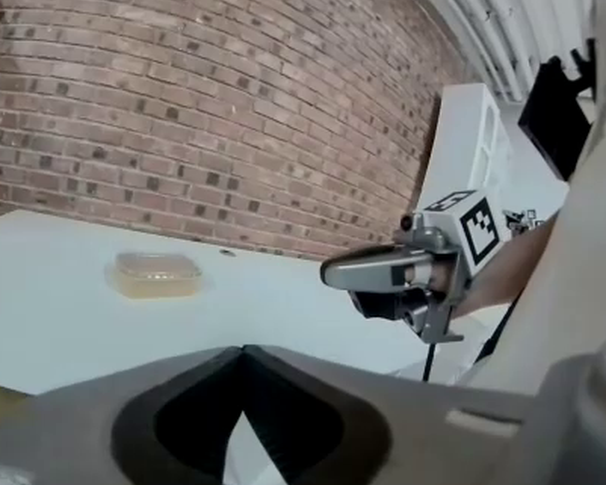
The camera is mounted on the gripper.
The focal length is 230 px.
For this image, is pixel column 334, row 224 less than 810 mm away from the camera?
nope
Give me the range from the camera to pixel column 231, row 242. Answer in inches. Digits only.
33.2
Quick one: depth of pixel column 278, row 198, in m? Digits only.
0.894
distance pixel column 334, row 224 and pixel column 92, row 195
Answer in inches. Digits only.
39.1
